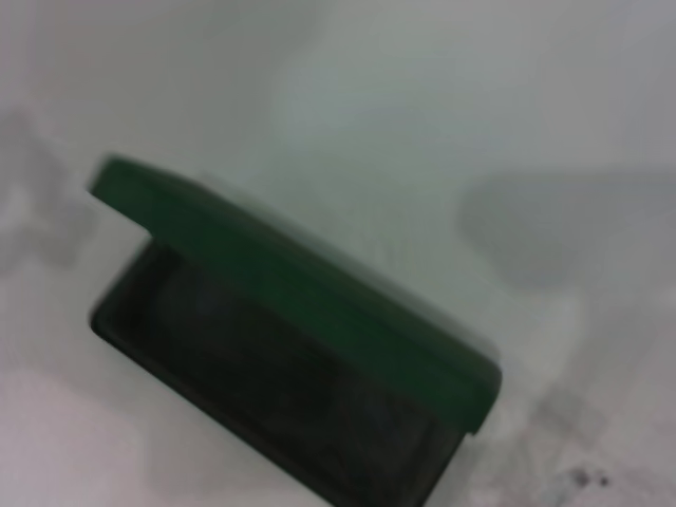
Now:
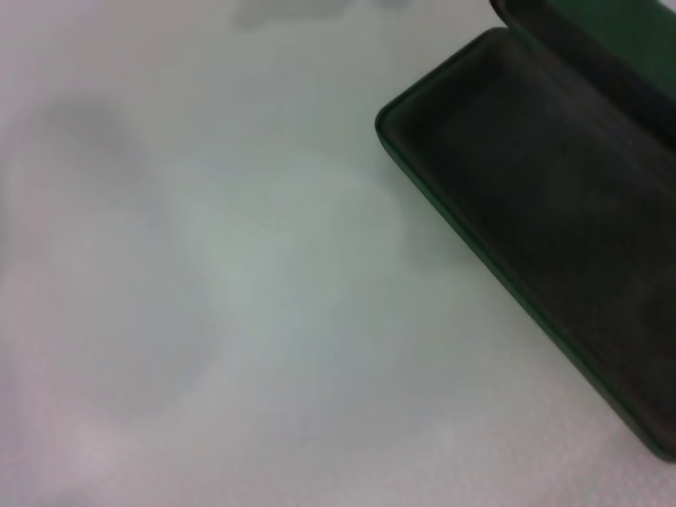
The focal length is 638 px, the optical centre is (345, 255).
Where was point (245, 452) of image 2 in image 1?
out of view
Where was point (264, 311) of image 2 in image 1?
out of view
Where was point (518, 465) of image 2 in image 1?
out of view
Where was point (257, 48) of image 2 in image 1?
out of view
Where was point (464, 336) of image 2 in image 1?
[229, 482]
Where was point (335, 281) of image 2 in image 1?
[105, 470]
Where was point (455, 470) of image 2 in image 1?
out of view
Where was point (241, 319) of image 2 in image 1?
out of view
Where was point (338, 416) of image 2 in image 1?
out of view
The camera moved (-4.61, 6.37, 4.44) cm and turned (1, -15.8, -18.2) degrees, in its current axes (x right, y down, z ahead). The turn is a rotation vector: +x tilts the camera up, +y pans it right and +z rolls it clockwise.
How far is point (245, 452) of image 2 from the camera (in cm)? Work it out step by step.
Match in image 1: out of view, so can't triangulate
Depth by eye ≈ 24.1 cm
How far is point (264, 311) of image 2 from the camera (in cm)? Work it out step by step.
Match in image 1: out of view, so can't triangulate
Depth by eye ≈ 26.1 cm
